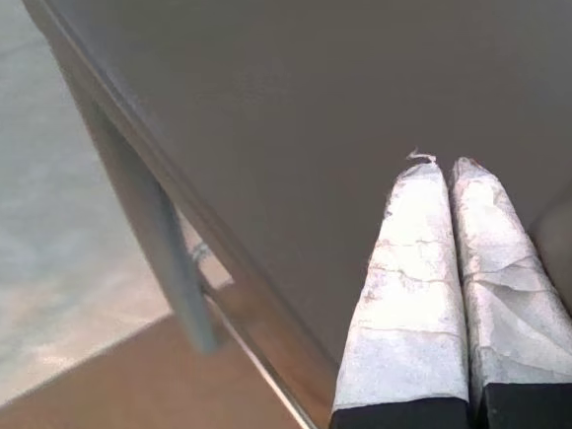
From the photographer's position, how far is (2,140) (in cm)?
110.4

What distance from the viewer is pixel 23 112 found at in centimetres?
113.5

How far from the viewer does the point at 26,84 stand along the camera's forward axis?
1.174 m

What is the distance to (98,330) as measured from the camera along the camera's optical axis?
2.962ft

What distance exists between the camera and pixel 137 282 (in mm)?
941

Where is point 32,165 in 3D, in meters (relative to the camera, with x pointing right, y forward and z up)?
(-0.383, 1.071, 0.076)

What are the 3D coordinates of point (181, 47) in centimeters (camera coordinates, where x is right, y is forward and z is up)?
(-4.8, 32.4, 8.1)

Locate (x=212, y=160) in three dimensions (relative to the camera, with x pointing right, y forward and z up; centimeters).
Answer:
(-3.0, 29.2, 2.4)

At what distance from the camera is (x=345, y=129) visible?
29.9cm

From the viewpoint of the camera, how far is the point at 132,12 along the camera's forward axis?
0.343 m

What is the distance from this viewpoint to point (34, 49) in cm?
122.4

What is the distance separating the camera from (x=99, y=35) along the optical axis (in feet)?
1.097
